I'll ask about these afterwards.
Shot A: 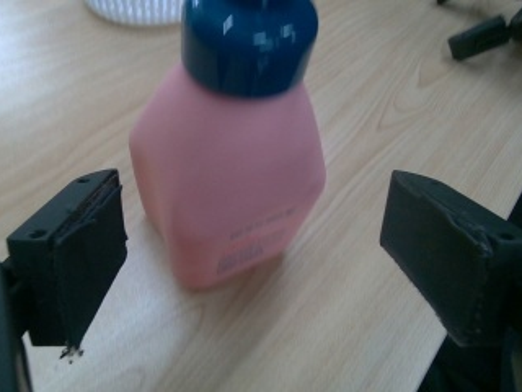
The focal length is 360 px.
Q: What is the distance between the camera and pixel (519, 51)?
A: approx. 0.359 meters
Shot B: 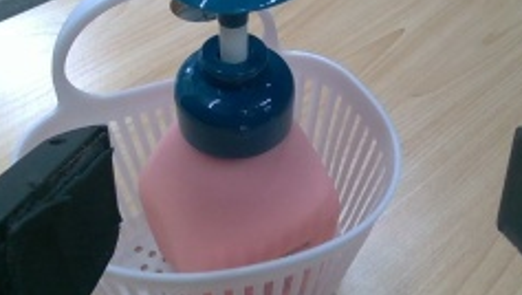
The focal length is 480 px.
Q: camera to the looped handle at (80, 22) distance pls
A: approx. 0.167 meters
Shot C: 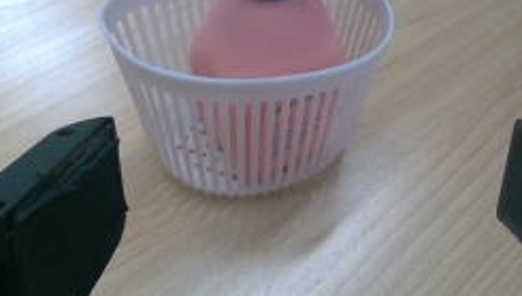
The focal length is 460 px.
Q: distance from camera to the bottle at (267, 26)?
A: approx. 0.202 meters
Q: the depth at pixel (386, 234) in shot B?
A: approx. 0.261 meters
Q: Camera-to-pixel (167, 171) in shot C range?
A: approx. 0.282 meters
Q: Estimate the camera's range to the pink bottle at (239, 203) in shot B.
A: approx. 0.157 meters
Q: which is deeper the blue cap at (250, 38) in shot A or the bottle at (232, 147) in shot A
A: the bottle
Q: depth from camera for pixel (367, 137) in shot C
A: approx. 0.299 meters
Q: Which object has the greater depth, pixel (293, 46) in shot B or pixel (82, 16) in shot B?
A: pixel (293, 46) in shot B
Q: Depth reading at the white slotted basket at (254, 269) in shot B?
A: approx. 0.147 meters
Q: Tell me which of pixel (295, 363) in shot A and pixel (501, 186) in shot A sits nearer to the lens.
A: pixel (295, 363) in shot A
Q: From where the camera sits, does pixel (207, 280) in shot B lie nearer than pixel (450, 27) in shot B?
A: yes
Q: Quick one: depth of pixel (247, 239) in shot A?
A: approx. 0.143 meters
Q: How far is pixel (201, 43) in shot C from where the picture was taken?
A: approx. 0.229 meters
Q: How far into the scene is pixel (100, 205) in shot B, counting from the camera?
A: approx. 0.092 meters
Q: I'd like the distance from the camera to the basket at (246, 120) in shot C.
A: approx. 0.213 meters
